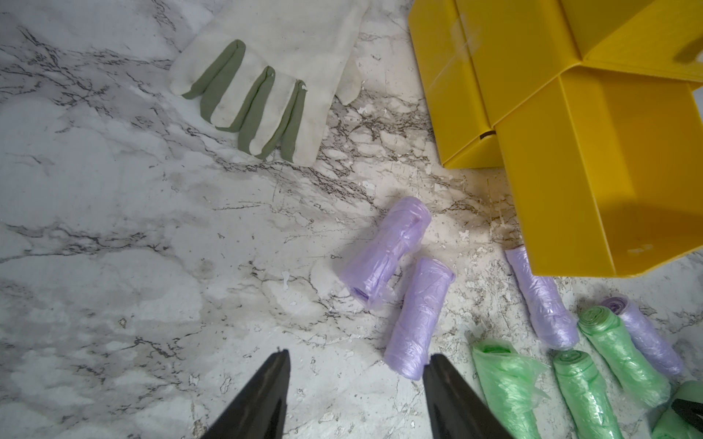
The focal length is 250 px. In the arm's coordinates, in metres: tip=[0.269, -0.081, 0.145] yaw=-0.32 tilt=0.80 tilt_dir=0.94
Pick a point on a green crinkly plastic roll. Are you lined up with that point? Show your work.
Green crinkly plastic roll: at (582, 383)
Spot straight below the gripper: (310, 328)
Error right in the picture ≈ 0.271 m
Error up in the picture ≈ -0.054 m
Picture right, in the arm's axes = (cos(yaw), sin(yaw)) = (cos(-0.32), sin(-0.32)) = (0.949, -0.315)
Picture up, in the arm's axes = (-sin(yaw), cos(yaw)) = (0.315, 0.949)
Move = error right × picture right + error up × picture up = 0.271 × (0.949, -0.315) + (-0.054) × (0.315, 0.949) = (0.240, -0.137) m
Goal = tip + move = (0.269, -0.081) + (0.240, -0.137) = (0.509, -0.218) m
Distance to move = √(0.240² + (-0.137)²) = 0.276 m
Lined up (within 0.02 m)? 0.276 ≥ 0.02, so no
